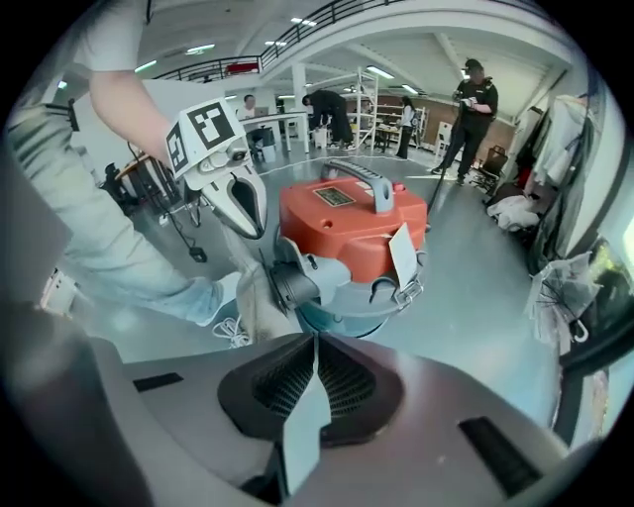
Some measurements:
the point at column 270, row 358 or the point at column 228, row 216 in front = The point at column 270, row 358.
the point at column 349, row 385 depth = 69 millimetres.
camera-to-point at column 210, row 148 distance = 130 millimetres.
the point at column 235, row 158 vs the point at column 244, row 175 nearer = The point at column 235, row 158.
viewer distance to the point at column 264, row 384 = 60 millimetres.
